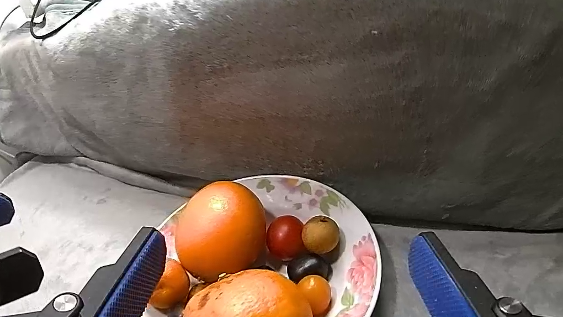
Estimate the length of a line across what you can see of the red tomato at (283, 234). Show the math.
Physical span ≈ 3.3 cm
Opposite edges: (283, 216), (285, 260)
Span in pixels = √((285 − 283)² + (260 − 216)²) = 44 px
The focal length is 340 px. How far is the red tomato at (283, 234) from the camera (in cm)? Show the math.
Distance from the camera = focal length × physical span / span in pixels = 340 × 3.3 / 44 = 25.5 cm
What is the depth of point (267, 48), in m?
0.21
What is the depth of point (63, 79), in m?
0.30
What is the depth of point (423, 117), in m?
0.20
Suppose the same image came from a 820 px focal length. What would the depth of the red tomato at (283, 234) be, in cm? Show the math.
Distance from the camera = focal length × physical span / span in pixels = 820 × 3.3 / 44 = 61.5 cm
